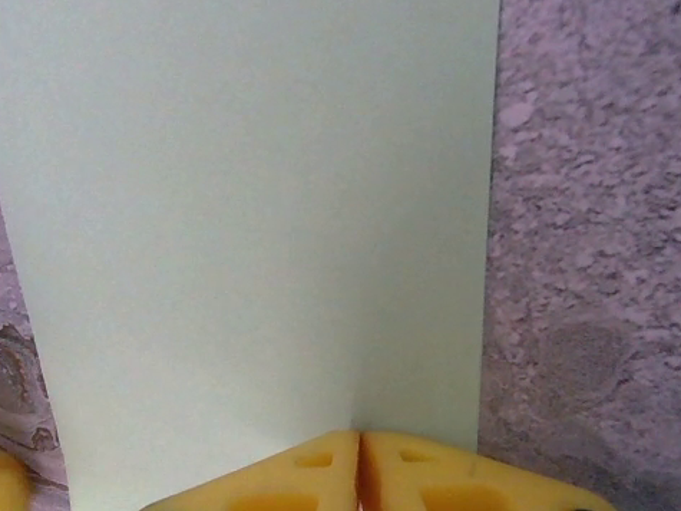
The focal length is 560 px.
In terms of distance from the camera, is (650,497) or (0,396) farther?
(0,396)

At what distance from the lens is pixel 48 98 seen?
3.98 inches

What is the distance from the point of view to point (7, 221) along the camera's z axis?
0.119m

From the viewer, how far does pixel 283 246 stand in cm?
8.7

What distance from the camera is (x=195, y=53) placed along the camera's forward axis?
8.3 cm

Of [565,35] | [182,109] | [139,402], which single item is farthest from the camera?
[139,402]

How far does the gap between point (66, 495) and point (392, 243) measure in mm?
119

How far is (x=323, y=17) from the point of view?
7.2cm

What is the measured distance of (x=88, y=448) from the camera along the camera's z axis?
13.3cm

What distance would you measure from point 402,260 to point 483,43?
30 millimetres

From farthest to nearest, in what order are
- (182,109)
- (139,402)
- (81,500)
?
(81,500)
(139,402)
(182,109)

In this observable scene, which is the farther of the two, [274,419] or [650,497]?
[274,419]

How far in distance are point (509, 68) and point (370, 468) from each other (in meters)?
0.057

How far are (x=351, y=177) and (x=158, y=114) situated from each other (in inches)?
1.38

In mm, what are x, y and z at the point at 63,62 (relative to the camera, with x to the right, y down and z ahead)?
(-47, -33, 96)

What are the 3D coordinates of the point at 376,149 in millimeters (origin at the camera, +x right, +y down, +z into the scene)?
(5, -14, 74)

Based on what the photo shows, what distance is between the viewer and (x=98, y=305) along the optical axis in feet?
0.372

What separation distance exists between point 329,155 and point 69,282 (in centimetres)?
6.8

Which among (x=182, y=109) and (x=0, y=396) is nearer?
(x=182, y=109)

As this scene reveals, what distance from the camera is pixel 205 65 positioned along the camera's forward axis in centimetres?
8.3

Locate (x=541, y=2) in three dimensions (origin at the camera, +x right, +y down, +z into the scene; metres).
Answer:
(0.022, -0.028, 0.060)

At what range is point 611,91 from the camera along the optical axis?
59 millimetres
